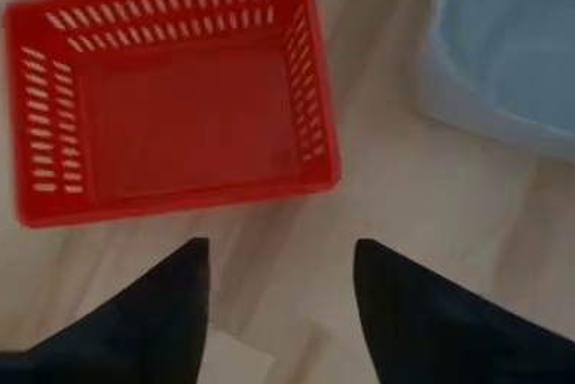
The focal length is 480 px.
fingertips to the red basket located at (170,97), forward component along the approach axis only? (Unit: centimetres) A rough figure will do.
About 18 cm.
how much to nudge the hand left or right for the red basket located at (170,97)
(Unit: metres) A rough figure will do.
Looks like 0.06 m to the left.
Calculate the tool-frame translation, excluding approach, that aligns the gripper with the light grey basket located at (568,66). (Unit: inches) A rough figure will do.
The in-plane displacement from the gripper axis to the light grey basket located at (568,66) amounts to 7 in to the right and 1 in up.
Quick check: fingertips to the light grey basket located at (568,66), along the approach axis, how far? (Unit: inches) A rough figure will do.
Close to 7 in.
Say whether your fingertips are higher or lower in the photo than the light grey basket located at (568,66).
The fingertips are lower in the photo.
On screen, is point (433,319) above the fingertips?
No.
